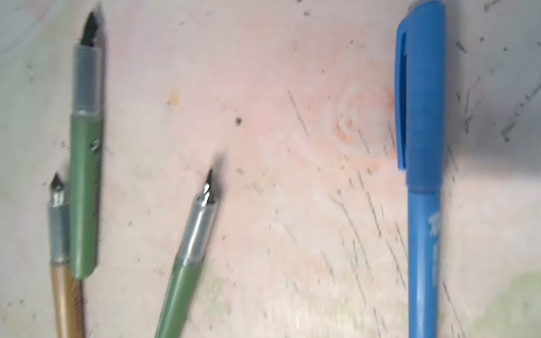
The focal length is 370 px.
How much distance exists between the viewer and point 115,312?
0.23 meters

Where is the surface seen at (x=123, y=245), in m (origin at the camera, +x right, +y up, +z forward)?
(-0.070, -0.036, 0.212)

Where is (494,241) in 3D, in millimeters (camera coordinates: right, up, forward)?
(81, -25, 123)

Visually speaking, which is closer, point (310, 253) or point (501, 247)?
point (501, 247)

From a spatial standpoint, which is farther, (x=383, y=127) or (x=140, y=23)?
(x=140, y=23)

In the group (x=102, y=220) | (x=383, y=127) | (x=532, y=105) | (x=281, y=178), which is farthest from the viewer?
(x=102, y=220)

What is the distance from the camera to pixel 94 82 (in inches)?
7.49

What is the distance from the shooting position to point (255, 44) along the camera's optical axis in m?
0.15

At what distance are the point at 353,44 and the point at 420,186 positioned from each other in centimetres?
5.4

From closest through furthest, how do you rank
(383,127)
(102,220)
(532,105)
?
(532,105) < (383,127) < (102,220)

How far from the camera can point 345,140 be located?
0.469 feet

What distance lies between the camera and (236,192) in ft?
0.56

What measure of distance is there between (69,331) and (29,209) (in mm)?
65

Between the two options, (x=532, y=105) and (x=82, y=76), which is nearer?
(x=532, y=105)

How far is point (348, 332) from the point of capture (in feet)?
0.53

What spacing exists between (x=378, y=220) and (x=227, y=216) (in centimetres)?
6.9

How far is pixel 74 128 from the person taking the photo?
192mm

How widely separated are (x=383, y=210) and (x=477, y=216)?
0.114ft

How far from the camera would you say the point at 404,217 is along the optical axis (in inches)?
5.41

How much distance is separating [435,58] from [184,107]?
0.358 feet

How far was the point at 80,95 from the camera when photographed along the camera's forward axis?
0.19m

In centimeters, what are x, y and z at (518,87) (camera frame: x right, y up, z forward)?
(8.2, 2.5, 10.9)

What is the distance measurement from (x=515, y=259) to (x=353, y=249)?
6.1 centimetres
